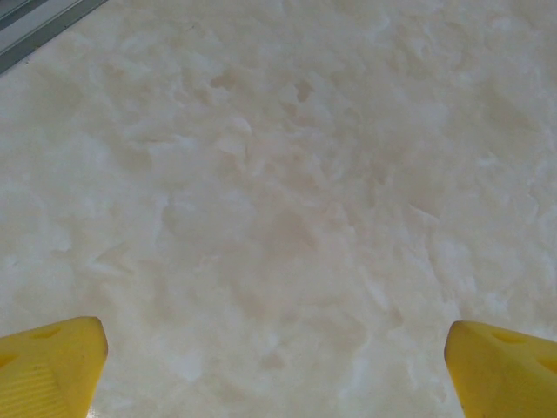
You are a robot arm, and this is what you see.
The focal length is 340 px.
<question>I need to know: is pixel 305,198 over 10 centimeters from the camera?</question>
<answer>Yes</answer>
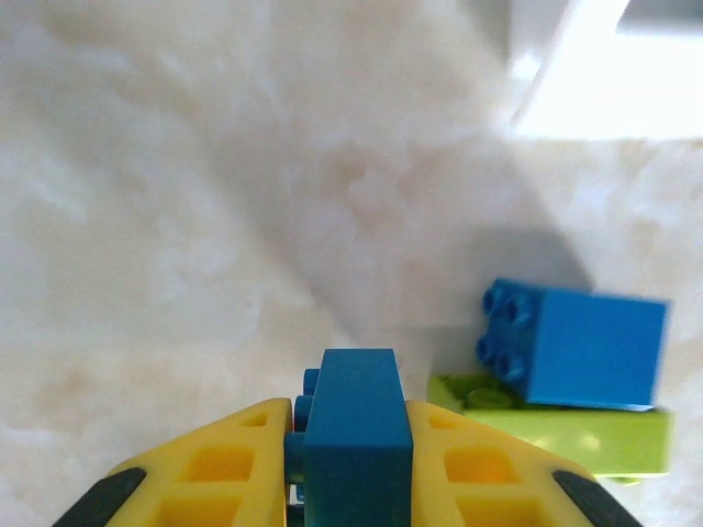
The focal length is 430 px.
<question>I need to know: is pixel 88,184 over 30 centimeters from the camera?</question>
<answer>No</answer>
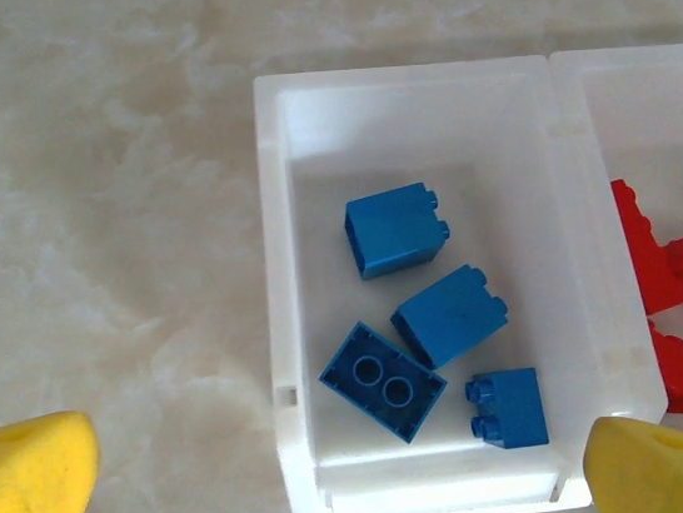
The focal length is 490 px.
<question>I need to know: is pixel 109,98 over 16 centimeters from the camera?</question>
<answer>Yes</answer>
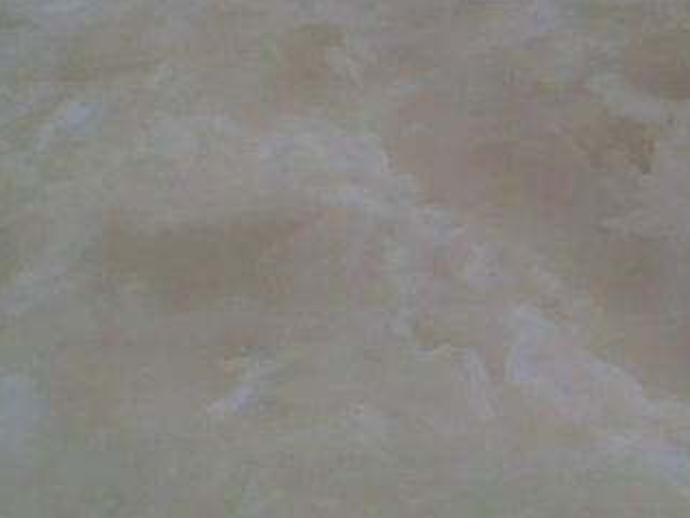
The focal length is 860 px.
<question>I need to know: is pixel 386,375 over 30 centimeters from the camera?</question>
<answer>No</answer>
